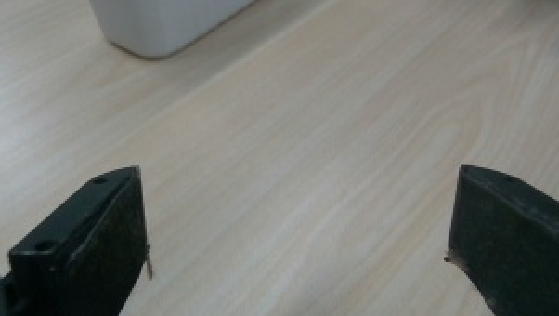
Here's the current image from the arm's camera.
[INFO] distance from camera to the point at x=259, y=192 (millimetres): 190
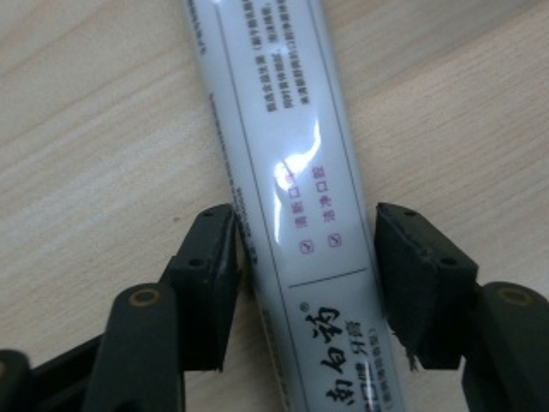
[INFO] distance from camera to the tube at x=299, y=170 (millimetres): 83
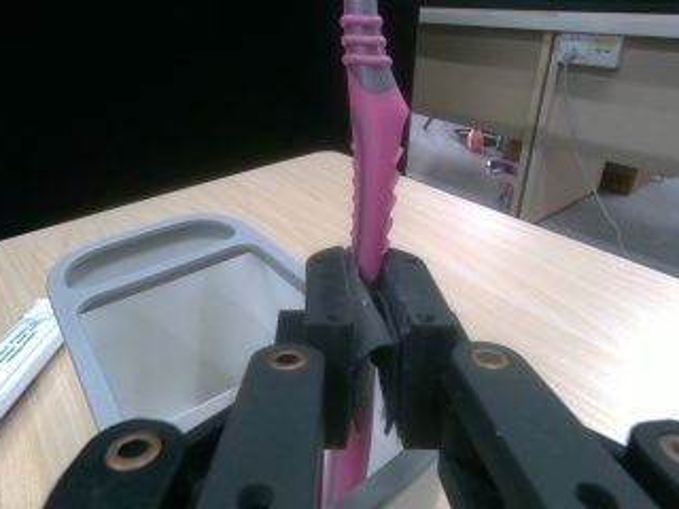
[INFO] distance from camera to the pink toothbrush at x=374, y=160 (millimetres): 88
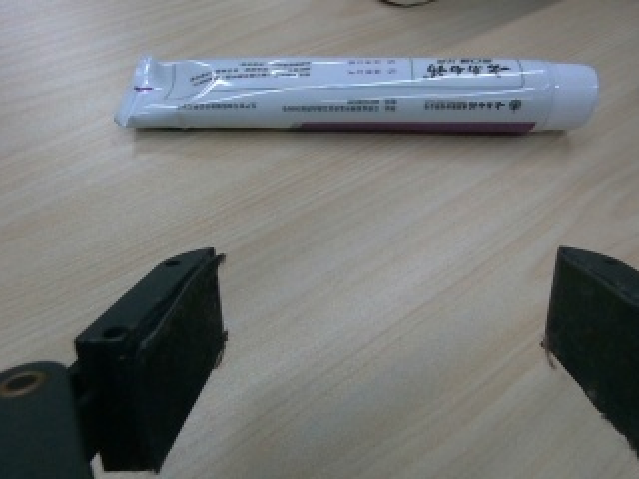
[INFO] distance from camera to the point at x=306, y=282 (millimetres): 148
